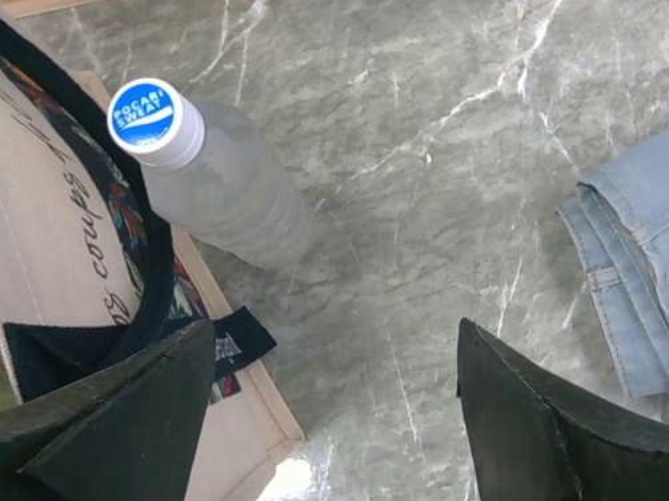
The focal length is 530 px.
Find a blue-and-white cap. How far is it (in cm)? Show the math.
Position in the image: (152, 123)
Endpoints: (130, 153), (180, 96)
Apparent size = √((180 − 130)² + (153 − 96)²) = 76 px
True size ≈ 2.8 cm
Distance from the camera = focal length × true size ÷ apparent size = 530 × 2.8 ÷ 76 = 19.5 cm
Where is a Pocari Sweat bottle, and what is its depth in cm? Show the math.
Position in the image: (217, 183)
Endpoints: (155, 209), (263, 140)
Apparent size = √((263 − 155)² + (209 − 140)²) = 128 px
True size ≈ 6.0 cm
Distance from the camera = focal length × true size ÷ apparent size = 530 × 6.0 ÷ 128 = 24.8 cm
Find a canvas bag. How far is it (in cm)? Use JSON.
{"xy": [19, 192], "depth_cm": 17.6}
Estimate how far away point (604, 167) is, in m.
0.332
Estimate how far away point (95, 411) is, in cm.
8.5
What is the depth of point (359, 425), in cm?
37.6
